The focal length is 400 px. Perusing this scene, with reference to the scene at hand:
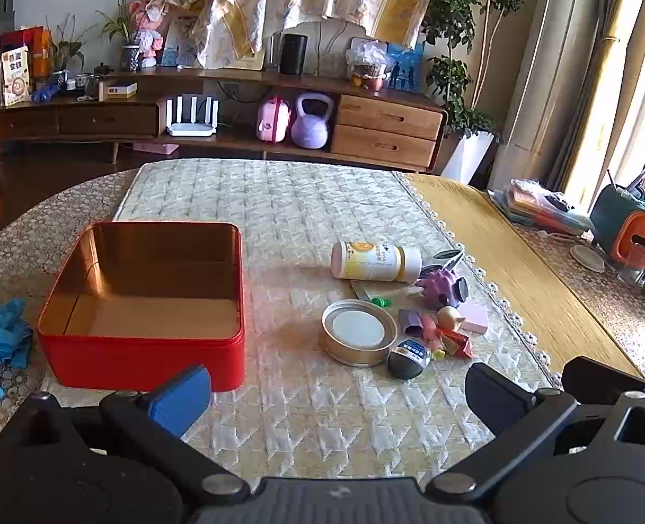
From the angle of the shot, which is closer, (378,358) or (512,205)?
(378,358)

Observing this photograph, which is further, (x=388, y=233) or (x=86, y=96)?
(x=86, y=96)

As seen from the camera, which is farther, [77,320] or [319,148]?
[319,148]

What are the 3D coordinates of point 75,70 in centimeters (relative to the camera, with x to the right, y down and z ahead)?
(-140.3, -108.8, 173.2)

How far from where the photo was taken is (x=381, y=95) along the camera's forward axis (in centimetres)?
171.8

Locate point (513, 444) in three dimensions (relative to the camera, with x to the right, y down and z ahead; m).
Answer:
(0.038, 0.036, 0.067)

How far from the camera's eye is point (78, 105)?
5.122 feet

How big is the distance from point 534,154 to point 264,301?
1.833m

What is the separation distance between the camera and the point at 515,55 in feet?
5.523

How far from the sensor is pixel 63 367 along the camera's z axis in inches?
10.81

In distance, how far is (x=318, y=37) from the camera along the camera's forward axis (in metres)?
1.820

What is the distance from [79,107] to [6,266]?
5.220 feet

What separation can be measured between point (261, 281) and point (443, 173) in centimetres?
171.2

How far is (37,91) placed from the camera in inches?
62.02

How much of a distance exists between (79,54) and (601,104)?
8.824 ft

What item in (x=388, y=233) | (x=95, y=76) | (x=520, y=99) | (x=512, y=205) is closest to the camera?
(x=388, y=233)

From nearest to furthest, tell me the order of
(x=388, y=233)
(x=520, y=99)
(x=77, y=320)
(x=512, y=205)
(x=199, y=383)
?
(x=199, y=383) < (x=77, y=320) < (x=388, y=233) < (x=512, y=205) < (x=520, y=99)

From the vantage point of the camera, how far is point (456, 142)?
1803 mm

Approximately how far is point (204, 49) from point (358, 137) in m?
0.881

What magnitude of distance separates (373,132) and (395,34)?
535mm

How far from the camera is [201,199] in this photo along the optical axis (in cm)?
60.1

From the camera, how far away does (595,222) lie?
71.5 centimetres

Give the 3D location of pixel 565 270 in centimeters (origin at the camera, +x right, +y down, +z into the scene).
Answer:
(43.2, 1.3, 61.3)
